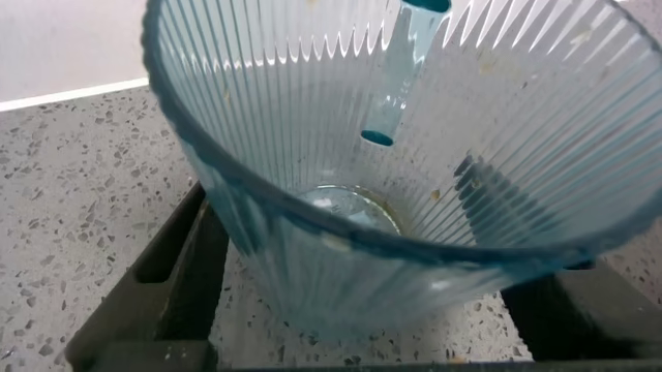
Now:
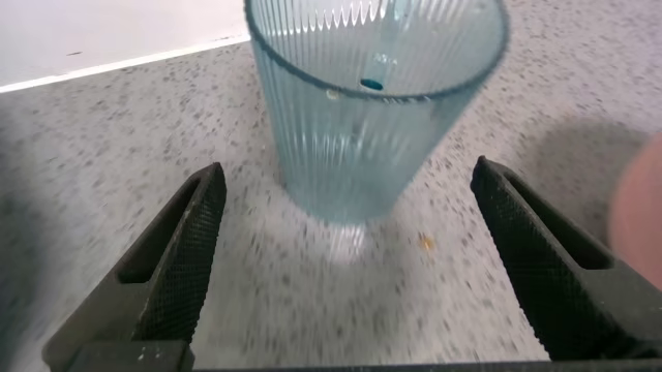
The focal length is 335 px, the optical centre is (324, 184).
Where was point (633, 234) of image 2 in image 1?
out of view
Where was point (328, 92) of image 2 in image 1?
[325, 238]
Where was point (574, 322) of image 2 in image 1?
on the gripper
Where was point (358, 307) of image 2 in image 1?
out of view
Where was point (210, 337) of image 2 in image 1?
out of view
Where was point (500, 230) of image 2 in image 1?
on the gripper
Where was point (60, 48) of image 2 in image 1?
out of view
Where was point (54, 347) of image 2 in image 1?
on the gripper
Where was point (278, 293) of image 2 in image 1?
out of view
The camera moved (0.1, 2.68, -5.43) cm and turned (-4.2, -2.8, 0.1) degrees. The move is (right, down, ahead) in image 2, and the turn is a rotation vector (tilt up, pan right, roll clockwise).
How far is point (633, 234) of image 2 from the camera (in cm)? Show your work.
In image 1: out of view, so can't triangulate
Depth by eye ≈ 14.1 cm
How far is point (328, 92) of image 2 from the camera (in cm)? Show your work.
In image 1: (325, 238)
Lens distortion: small
Without the rotation = (325, 238) rotated by (4.2, 2.8, -0.1) degrees = (341, 213)
Parallax in y = 213 − 92 = 121 px
Pixels from centre = 213 − 184 = 29 px
Depth = (focal length × move down − pixels from centre × move ahead) / parallax = (335 × 2.68 − 29 × (-5.43)) / 121 = (897.8 − (-157.47)) / 121 = 1055.27 / 121 = 8.7 cm
